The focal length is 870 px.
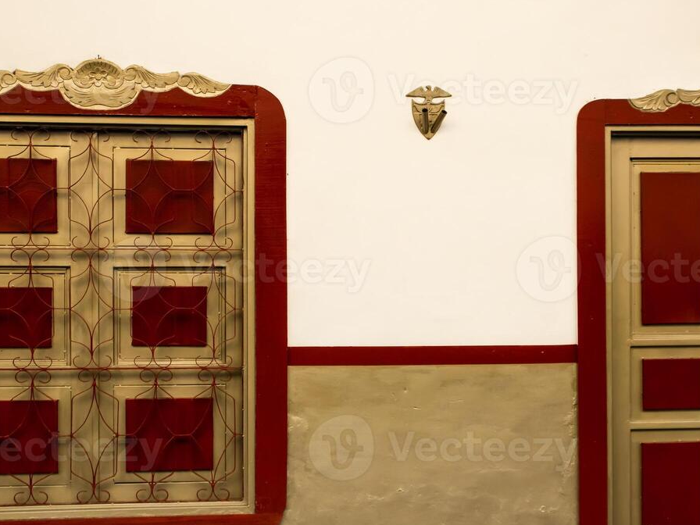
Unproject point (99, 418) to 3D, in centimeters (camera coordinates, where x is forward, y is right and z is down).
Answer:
(383, -109, 68)

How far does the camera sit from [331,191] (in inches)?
150

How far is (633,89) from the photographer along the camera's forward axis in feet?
12.6

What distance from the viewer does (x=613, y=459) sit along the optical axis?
385 cm

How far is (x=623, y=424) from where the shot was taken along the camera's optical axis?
387 centimetres

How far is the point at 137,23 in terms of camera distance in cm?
382

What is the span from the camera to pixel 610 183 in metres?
3.85

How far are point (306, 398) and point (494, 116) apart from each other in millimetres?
1488

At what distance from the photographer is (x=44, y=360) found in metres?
3.82

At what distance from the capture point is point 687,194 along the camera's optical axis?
12.7 ft

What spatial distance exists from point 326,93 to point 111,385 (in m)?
1.58

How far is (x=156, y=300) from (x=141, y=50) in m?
1.08

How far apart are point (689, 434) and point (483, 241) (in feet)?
4.28

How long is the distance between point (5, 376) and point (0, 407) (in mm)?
136

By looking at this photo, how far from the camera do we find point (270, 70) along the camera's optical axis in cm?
382

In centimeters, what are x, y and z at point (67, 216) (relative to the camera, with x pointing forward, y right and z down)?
(383, -122, -20)

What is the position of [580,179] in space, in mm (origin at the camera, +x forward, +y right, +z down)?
(3807, 1017, -368)

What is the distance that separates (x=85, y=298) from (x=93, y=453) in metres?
0.68
